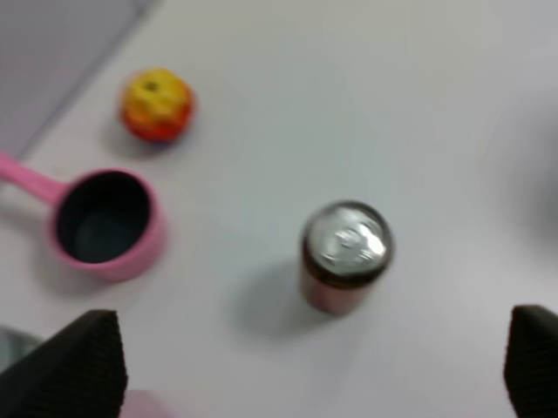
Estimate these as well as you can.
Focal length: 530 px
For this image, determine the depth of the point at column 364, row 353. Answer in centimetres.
Roughly 41.7 centimetres from the viewpoint.

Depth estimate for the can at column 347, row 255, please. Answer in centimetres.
Around 34.7 centimetres.

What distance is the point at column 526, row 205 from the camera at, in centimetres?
Depth: 46.8 centimetres.

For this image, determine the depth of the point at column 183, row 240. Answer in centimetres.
Depth: 46.6 centimetres.

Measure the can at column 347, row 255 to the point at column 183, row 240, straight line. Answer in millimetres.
Estimated: 176 millimetres.

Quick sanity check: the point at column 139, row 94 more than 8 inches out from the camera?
Yep.

